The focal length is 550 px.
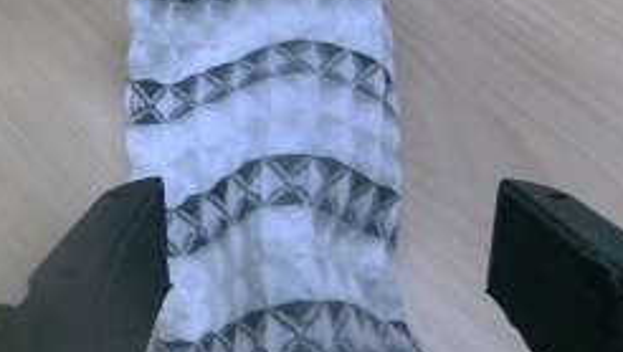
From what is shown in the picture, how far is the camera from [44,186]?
0.526ft

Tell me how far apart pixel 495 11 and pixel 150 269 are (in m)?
0.160

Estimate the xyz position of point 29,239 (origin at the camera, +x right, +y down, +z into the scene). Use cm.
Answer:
(-8.1, 1.8, 15.3)

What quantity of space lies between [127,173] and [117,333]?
0.097m

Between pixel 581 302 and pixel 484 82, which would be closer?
pixel 581 302

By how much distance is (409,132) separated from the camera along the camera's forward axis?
0.573 feet

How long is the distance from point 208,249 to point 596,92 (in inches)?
5.41

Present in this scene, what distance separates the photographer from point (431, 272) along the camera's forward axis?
15.5cm

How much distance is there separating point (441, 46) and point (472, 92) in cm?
2.0

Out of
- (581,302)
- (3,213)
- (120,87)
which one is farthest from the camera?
(120,87)

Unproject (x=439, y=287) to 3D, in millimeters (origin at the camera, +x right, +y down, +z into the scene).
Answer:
(35, 31, 154)

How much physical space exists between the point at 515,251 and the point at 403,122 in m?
0.091

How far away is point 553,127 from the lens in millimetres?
178

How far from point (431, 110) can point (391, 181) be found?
4.3 centimetres

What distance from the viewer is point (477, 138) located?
175mm

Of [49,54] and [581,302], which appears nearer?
[581,302]

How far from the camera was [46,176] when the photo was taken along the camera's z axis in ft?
0.530

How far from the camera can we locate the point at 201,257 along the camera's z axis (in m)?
0.127

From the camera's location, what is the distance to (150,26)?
0.156 m

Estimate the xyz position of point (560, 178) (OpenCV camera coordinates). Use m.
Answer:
(0.075, 0.001, 0.170)

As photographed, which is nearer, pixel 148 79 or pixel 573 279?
pixel 573 279

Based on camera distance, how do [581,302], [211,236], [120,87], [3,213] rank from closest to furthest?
[581,302] → [211,236] → [3,213] → [120,87]

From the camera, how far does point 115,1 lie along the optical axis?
0.631 ft
